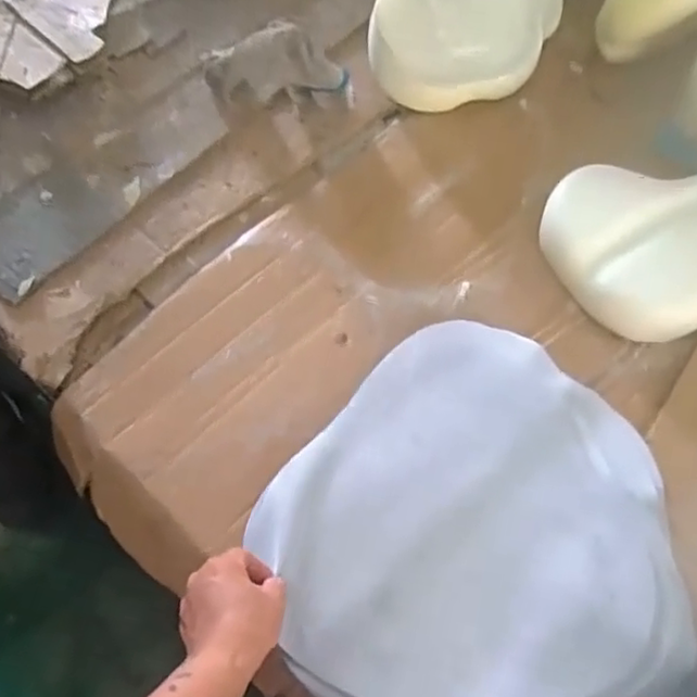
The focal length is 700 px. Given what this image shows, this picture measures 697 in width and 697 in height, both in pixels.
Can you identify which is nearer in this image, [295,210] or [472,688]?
[472,688]

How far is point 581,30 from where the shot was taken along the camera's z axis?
3.020 ft

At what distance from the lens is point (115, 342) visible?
2.263 ft

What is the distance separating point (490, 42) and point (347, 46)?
0.516 feet

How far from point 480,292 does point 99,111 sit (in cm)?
44.9

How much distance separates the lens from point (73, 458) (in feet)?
2.102

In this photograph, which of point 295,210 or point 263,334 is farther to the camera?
point 295,210

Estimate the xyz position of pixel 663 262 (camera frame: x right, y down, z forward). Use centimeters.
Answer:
(29.1, -7.4, 68.0)

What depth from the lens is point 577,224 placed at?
713mm

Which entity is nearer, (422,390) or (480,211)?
(422,390)

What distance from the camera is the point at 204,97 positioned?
820 millimetres

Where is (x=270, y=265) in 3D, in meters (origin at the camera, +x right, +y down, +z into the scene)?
(-0.080, -0.079, 0.738)

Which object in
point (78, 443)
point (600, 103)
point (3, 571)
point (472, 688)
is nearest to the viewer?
point (472, 688)

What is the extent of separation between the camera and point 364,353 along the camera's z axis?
68.4 centimetres

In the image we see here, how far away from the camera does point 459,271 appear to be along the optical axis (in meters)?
0.739

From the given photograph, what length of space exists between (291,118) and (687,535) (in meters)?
0.583

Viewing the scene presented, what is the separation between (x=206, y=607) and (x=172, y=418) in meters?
0.218

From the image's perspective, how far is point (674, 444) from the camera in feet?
2.107

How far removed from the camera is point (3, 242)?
2.359 ft

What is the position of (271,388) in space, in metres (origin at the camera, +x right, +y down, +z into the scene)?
(-0.073, 0.041, 0.667)

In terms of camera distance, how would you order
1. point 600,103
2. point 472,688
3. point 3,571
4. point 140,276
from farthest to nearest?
1. point 3,571
2. point 600,103
3. point 140,276
4. point 472,688

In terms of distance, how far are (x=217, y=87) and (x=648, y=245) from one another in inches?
19.03

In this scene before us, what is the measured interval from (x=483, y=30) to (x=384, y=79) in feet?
0.372
